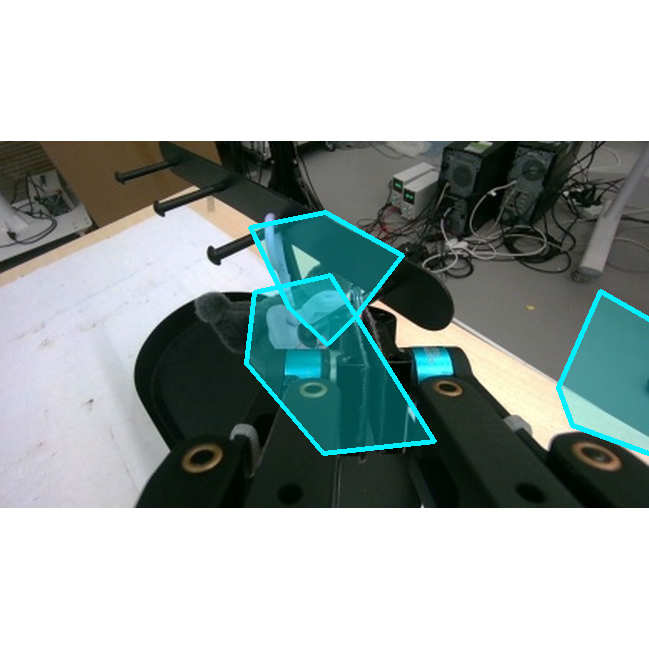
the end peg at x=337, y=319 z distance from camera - 0.107 meters
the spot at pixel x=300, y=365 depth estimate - 0.086 meters
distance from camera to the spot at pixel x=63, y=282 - 0.464 meters
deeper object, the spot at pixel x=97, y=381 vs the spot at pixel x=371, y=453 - the spot at pixel x=97, y=381
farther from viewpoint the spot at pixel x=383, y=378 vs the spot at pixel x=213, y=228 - the spot at pixel x=213, y=228
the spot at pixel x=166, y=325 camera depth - 0.347 meters
